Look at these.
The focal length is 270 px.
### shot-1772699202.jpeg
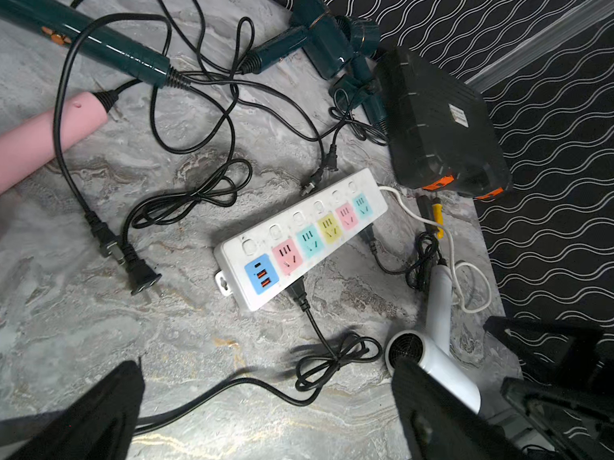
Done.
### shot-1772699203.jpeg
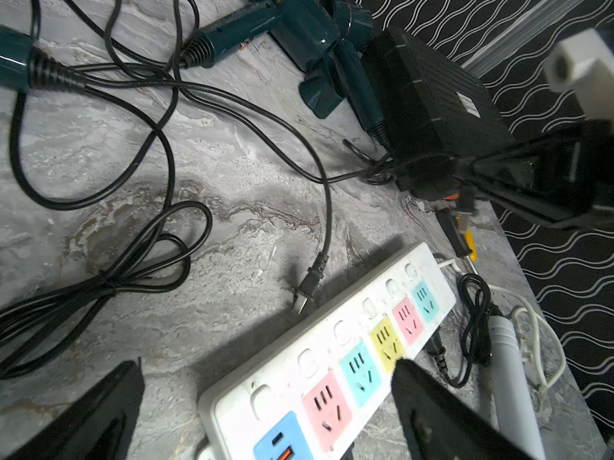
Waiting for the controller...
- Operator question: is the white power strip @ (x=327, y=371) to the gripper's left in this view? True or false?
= false
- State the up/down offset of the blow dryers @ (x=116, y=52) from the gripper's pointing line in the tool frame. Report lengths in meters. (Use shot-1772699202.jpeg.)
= up 0.113
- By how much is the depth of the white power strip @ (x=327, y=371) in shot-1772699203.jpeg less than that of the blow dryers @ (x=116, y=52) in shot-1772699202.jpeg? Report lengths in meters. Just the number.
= 0.079
